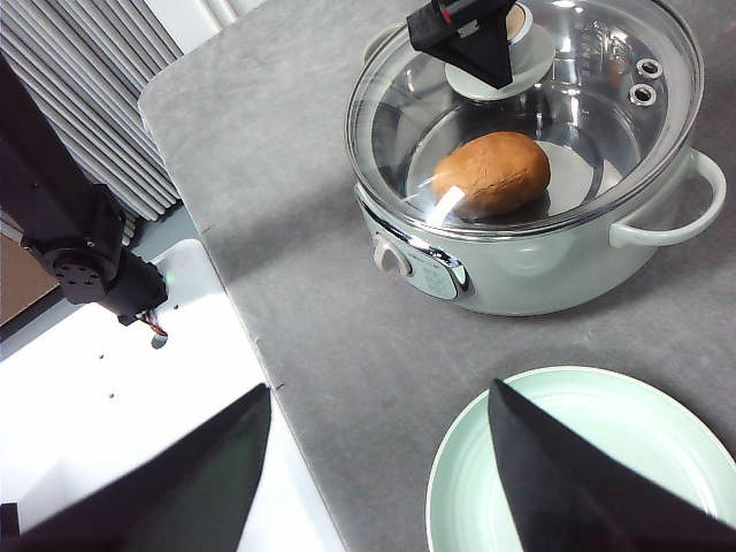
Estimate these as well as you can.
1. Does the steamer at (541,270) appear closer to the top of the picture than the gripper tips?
Yes.
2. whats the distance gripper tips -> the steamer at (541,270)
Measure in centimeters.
The fingertips are 25.0 cm from the steamer at (541,270).
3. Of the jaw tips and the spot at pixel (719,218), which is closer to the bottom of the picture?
The jaw tips are nearer the bottom of the picture than the spot at pixel (719,218).
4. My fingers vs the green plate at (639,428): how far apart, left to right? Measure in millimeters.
180 mm to the right, more or less.
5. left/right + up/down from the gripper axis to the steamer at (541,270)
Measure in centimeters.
Aligning the claw with the steamer at (541,270) in the tool frame takes 10.9 cm to the right and 5.1 cm down.
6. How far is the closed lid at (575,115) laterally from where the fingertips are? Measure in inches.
Probably 6.7 in to the right.
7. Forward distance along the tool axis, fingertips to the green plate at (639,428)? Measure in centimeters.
19.1 cm.
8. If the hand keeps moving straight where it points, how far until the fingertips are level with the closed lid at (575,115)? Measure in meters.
0.361 m forward.
